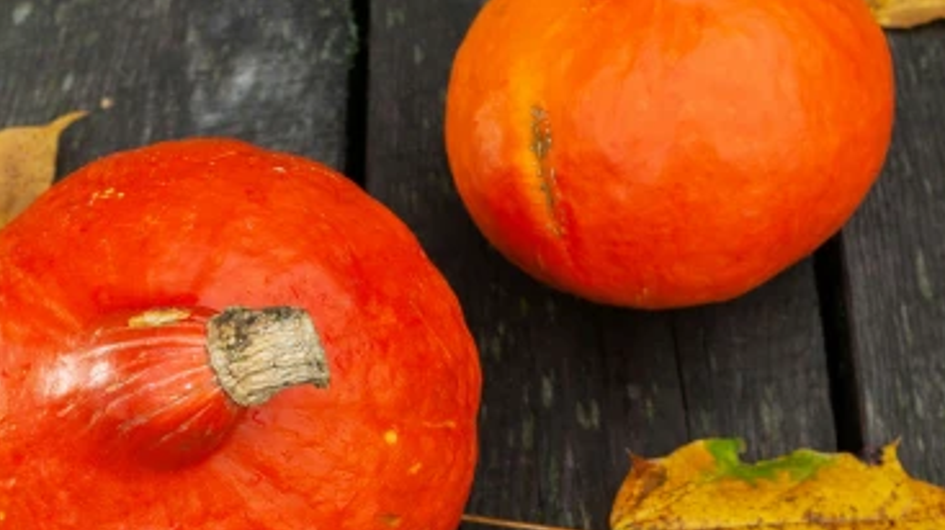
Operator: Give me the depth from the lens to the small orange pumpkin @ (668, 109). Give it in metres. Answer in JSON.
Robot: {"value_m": 0.601}
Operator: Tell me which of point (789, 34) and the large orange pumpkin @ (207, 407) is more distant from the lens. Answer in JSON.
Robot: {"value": "point (789, 34)"}
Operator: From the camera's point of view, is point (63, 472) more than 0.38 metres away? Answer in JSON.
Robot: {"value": true}
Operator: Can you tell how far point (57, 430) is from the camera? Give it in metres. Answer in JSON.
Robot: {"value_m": 0.545}
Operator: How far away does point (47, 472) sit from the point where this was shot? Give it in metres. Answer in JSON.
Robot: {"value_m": 0.553}
